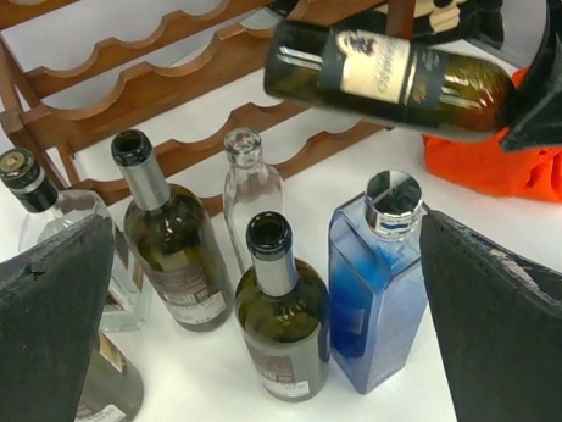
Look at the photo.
(1) In a horizontally flipped copy of this image, which side of the green wine bottle at pixel [283, 292] would the blue bottle at pixel [376, 282] be on, right or left?
Solution: left
(2) Spin the picture a full turn in its own plane. Which side of the green wine bottle at pixel [283, 292] is the dark open-mouthed bottle at pixel [423, 89] on then, right or left?
Solution: right
